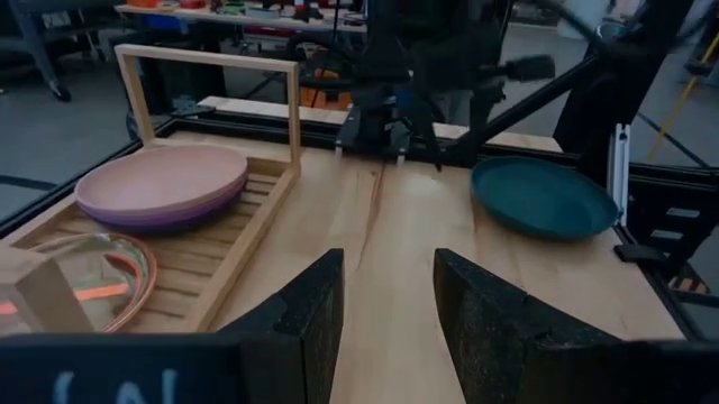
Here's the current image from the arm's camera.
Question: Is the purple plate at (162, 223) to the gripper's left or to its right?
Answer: left

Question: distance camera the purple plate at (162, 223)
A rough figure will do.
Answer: approx. 40 centimeters

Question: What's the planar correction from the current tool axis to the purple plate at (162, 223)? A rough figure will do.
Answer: left 23 centimeters; down 10 centimeters

